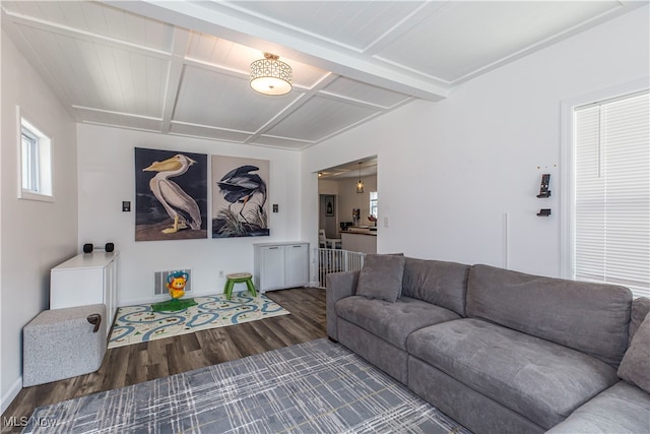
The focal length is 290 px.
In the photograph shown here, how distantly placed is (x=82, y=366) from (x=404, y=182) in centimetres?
364

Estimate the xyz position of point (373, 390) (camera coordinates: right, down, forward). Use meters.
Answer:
(0.37, 1.32, 2.23)

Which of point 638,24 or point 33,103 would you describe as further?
point 33,103

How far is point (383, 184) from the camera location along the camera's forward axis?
3869mm

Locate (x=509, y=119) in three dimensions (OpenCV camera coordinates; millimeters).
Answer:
(1610, -852, 2555)

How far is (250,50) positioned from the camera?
2365mm

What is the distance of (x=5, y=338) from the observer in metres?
2.03

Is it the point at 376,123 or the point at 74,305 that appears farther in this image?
the point at 376,123

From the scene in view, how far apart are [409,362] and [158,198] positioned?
4228 millimetres

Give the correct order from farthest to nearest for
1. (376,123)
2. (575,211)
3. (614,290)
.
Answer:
(376,123), (575,211), (614,290)

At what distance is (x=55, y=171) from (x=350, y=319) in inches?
138

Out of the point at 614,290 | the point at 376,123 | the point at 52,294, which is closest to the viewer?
the point at 614,290

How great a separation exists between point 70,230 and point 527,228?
508 centimetres

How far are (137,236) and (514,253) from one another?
4877 mm

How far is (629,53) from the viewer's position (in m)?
1.91

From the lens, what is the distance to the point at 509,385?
5.03ft

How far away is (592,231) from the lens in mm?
2121

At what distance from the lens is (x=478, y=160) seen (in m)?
2.79

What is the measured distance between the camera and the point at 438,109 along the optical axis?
3.16 m

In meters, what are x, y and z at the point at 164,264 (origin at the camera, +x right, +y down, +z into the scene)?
(-2.57, 0.76, 4.68)

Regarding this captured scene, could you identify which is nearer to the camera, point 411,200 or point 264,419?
point 264,419

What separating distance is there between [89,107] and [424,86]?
387 centimetres

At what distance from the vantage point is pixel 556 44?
2.23 metres
